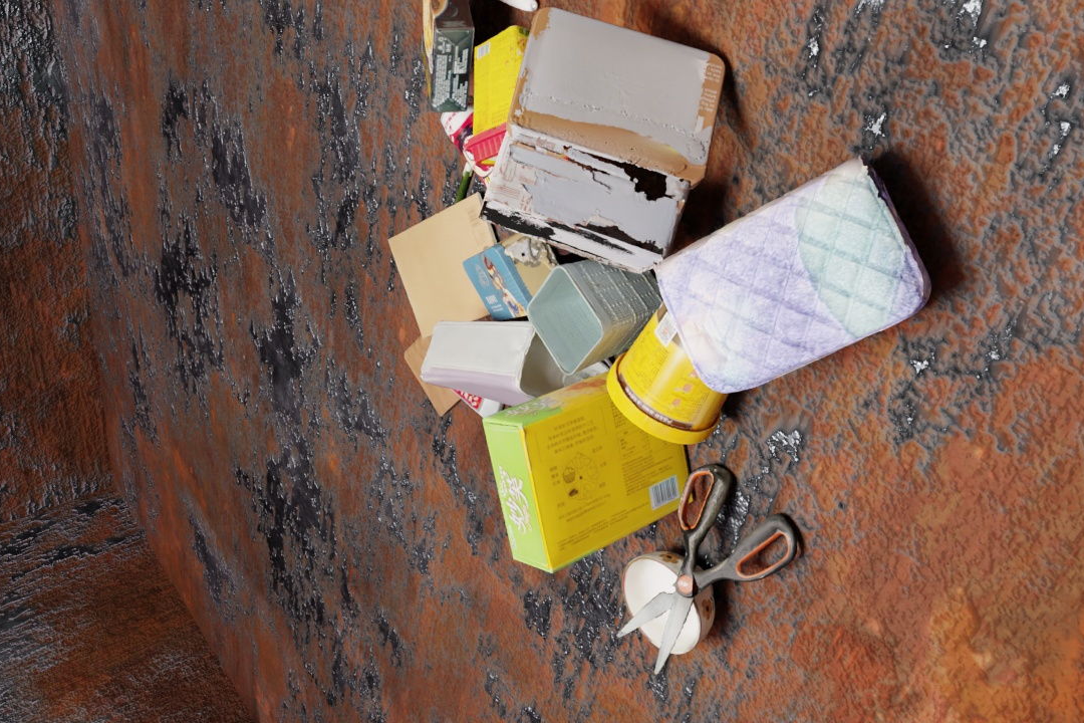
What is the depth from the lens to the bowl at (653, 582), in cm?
102.6
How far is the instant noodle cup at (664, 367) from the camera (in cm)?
88.5
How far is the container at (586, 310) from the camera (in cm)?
95.6
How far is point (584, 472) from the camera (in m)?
0.922
